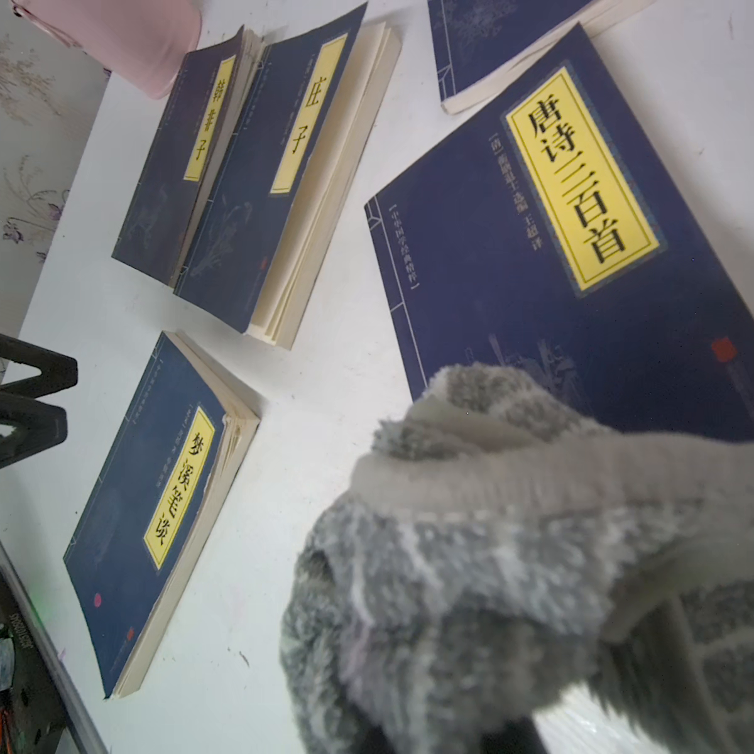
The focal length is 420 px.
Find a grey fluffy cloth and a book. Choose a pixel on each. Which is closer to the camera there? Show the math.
Grey fluffy cloth: at (432, 653), depth ≈ 5.6 cm
Book: at (185, 433), depth ≈ 27.4 cm
Depths: 5.6 < 27.4
Answer: grey fluffy cloth
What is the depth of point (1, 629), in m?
0.342
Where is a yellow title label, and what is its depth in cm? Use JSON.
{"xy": [600, 221], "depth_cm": 17.2}
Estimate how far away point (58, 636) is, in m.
0.328
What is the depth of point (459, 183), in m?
0.210
